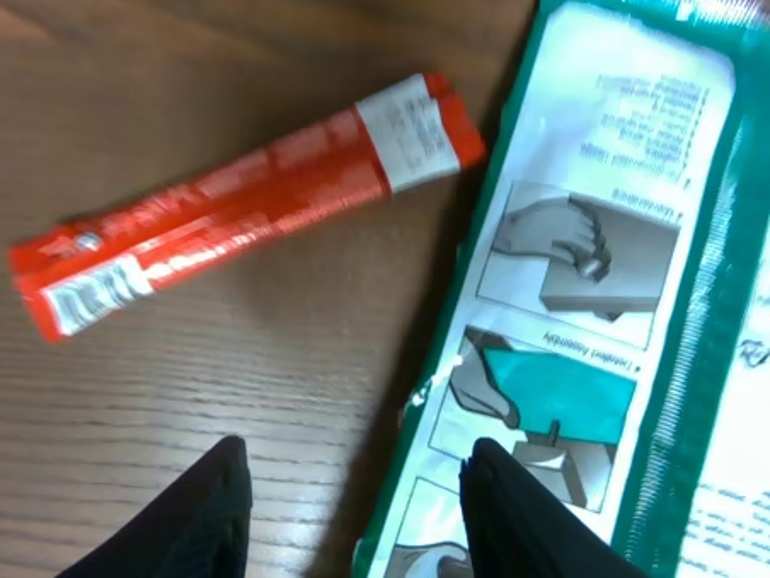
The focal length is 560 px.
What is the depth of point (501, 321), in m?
0.165
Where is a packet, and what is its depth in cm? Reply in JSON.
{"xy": [399, 142], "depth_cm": 18.0}
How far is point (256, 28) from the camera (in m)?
0.185
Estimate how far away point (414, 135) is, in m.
0.180
